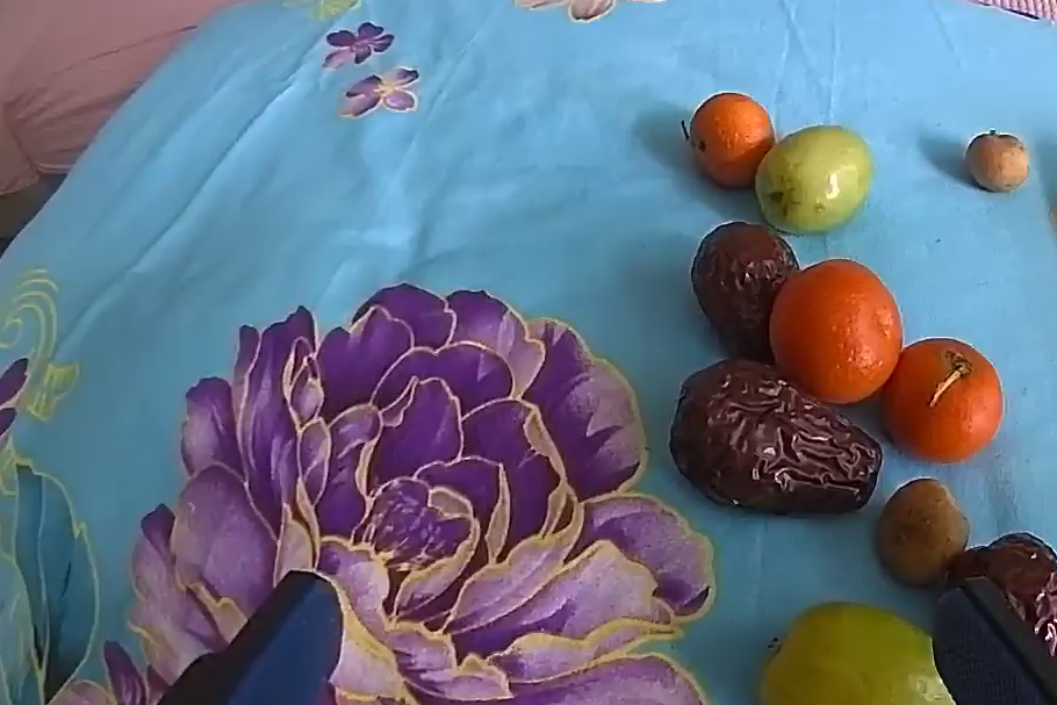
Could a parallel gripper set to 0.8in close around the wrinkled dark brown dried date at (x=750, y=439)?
no
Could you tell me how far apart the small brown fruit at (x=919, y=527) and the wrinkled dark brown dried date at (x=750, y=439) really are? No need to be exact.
2in
